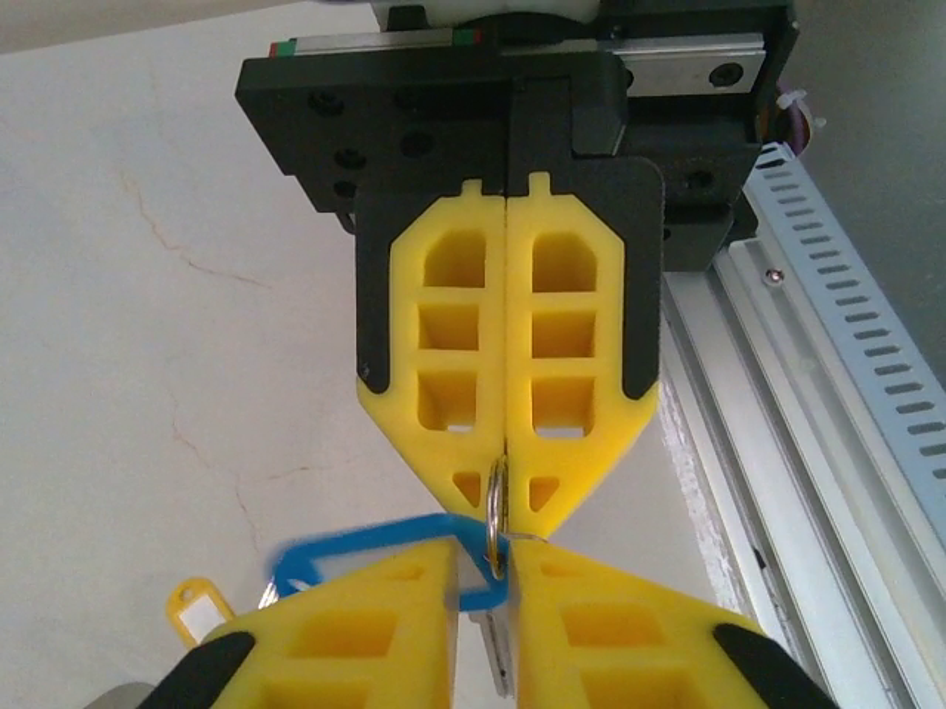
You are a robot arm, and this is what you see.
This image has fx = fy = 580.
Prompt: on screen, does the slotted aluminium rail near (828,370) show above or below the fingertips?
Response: Above.

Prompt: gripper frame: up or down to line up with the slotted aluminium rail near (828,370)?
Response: Down.

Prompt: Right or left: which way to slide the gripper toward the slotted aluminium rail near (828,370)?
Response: Right.

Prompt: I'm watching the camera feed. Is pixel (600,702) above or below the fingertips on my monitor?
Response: Below.

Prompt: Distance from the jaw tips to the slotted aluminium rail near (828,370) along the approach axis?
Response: 19.6 centimetres.

